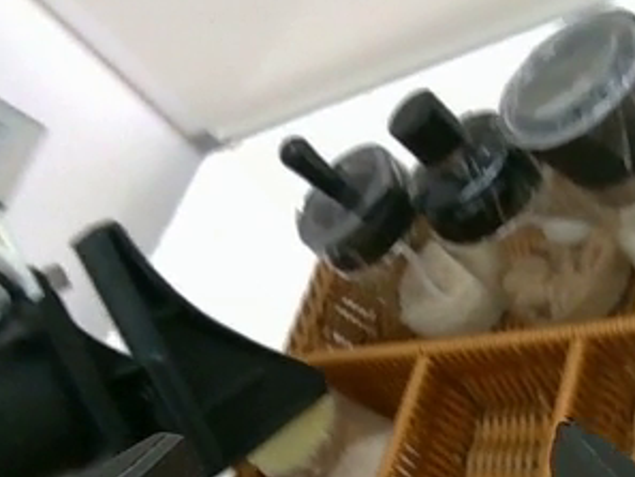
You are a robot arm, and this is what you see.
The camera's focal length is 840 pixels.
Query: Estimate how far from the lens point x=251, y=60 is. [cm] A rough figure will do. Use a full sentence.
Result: Point x=251, y=60 lies at roughly 84 cm from the camera.
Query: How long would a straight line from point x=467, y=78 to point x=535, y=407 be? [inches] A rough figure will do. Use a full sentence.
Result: distance from point x=467, y=78 to point x=535, y=407 is roughly 13 in
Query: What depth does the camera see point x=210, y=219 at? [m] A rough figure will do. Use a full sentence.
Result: Relative to the camera, point x=210, y=219 sits at a depth of 0.82 m.
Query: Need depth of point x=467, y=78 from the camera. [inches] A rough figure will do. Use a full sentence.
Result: Relative to the camera, point x=467, y=78 sits at a depth of 26 in.
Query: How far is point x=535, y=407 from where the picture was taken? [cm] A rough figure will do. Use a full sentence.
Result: Point x=535, y=407 sits 39 cm from the camera.
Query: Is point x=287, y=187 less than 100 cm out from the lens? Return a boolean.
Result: True
